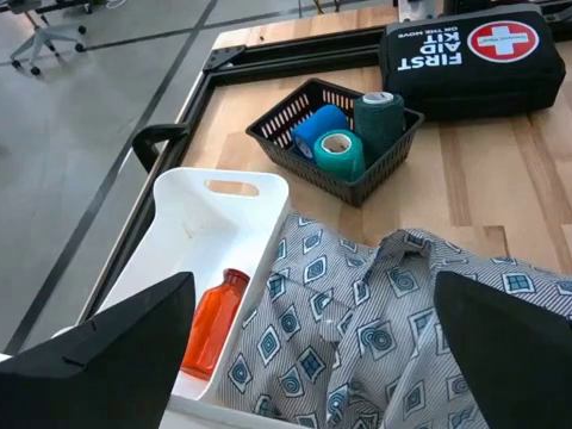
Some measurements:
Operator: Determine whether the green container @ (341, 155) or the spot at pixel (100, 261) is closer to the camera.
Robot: the green container @ (341, 155)
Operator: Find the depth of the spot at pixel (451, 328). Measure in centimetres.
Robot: about 9.8 cm
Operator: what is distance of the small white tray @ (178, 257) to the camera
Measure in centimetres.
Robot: about 38.8 cm
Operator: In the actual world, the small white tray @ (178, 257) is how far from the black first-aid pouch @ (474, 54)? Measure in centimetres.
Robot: about 37.0 cm
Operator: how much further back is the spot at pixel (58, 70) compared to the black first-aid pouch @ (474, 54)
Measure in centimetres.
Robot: about 263.4 cm
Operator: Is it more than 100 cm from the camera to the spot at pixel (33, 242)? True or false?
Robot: true
